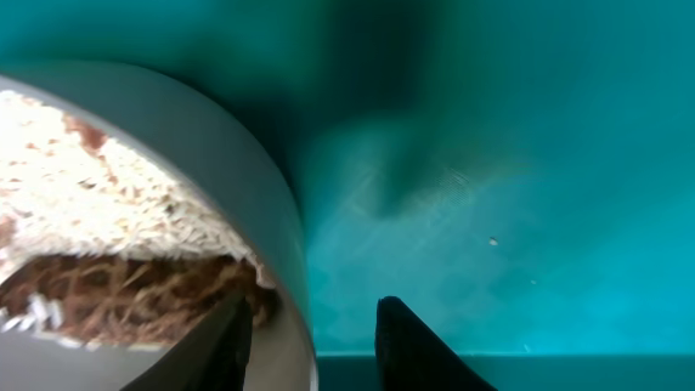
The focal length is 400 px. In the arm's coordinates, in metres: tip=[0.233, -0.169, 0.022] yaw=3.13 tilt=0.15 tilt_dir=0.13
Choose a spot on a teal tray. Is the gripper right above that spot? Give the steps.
Teal tray: at (463, 89)
Going straight down, the gripper lands at: (324, 242)
Gap right in the picture: about 0.031 m
Gap up in the picture: about 0.049 m
Picture right, in the arm's axes = (cos(yaw), sin(yaw)) = (cos(3.13), sin(3.13)) = (-1.000, 0.012)
Picture up, in the arm's axes = (-sin(yaw), cos(yaw)) = (-0.012, -1.000)
Move = gap right * picture right + gap up * picture up = 0.031 * (-1.000, 0.012) + 0.049 * (-0.012, -1.000) = (-0.032, -0.049) m
Goal = tip + move = (0.233, -0.169) + (-0.032, -0.049) = (0.201, -0.218) m
Length of the move = sqrt((-0.032)^2 + (-0.049)^2) = 0.059 m
Lined up (within 0.02 m)? 0.059 >= 0.02, so no
